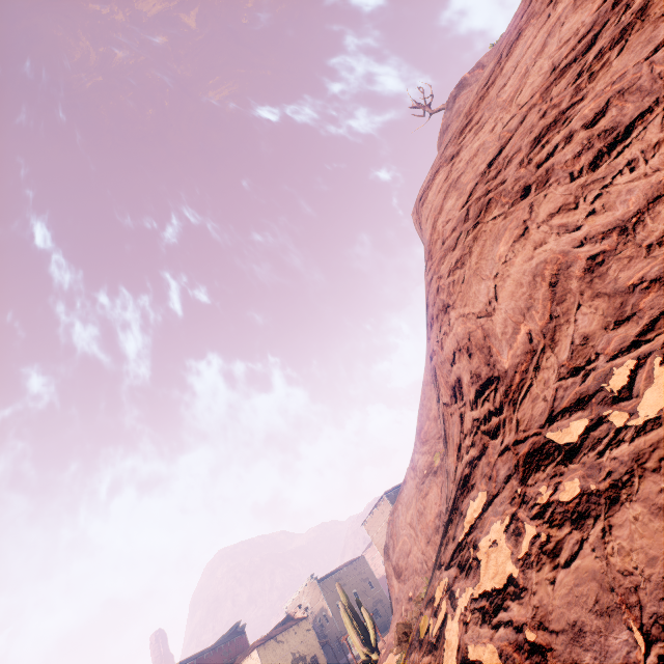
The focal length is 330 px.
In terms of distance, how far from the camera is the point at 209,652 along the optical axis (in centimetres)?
4503

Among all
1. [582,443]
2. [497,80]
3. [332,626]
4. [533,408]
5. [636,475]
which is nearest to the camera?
[636,475]

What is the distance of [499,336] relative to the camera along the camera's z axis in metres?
4.26

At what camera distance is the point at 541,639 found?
171 centimetres

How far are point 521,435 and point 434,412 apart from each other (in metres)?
17.2

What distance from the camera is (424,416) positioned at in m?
20.5

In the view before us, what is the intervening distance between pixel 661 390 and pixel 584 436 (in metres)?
0.56

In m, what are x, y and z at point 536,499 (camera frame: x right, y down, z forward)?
(1.50, 1.23, 2.43)

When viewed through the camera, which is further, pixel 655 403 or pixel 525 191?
pixel 525 191

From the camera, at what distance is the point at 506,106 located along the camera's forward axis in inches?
247

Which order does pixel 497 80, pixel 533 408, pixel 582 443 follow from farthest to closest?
pixel 497 80 → pixel 533 408 → pixel 582 443

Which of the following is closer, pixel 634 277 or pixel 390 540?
pixel 634 277

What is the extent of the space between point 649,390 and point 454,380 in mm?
3517

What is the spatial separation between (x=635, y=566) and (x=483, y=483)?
2278 mm

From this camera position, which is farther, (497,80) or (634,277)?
(497,80)

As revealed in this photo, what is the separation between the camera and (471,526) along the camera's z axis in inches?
135

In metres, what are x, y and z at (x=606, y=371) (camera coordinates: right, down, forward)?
(2.00, 0.29, 2.42)

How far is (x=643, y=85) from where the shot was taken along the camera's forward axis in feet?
10.0

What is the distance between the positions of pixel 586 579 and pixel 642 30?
16.7 feet

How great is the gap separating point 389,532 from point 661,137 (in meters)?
23.5

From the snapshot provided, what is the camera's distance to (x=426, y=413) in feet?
66.6

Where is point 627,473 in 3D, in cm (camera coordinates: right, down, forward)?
(156, 75, 176)

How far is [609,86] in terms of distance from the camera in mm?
3541
